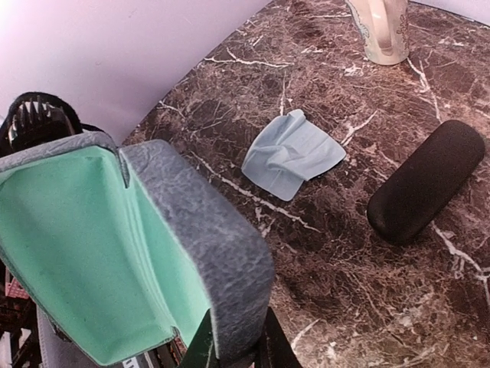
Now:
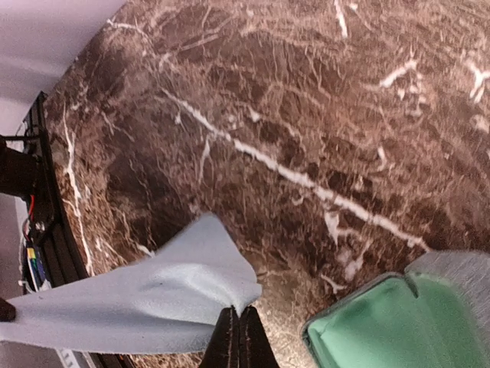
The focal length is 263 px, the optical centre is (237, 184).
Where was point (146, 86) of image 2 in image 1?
[183, 149]
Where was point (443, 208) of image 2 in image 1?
[313, 202]
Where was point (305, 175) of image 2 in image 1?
[249, 191]
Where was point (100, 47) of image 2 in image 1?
[155, 120]
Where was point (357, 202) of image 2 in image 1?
[270, 201]
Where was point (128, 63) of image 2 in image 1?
[173, 134]
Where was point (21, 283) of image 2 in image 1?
hidden
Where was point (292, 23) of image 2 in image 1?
[257, 114]
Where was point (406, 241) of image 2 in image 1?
[291, 218]
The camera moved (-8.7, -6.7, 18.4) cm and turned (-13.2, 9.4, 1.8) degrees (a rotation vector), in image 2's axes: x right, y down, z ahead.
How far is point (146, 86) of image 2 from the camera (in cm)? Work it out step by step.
Same point in image 1: (183, 149)
Lens distortion: too large to triangulate
Depth ≈ 25.2 cm
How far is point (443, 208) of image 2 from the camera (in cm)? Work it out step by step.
Same point in image 1: (313, 202)
Lens distortion: too large to triangulate
Depth ≈ 12.6 cm
